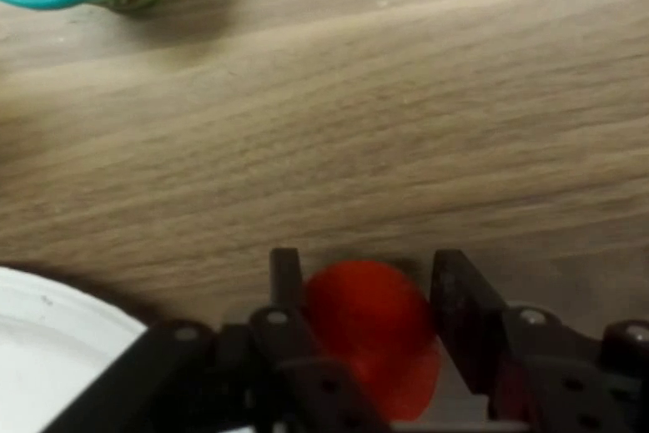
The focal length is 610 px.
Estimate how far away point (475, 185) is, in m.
0.183
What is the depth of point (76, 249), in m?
0.209
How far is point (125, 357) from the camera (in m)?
0.111
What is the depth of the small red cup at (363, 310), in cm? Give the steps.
Real span: about 4.3 cm
Edges: (325, 267), (434, 390)
Span in the image = sqrt((434 - 325)^2 + (390 - 267)^2) = 164 px
Depth = focal length * real span / span in the image = 610 * 4.3 / 164 = 16.0 cm
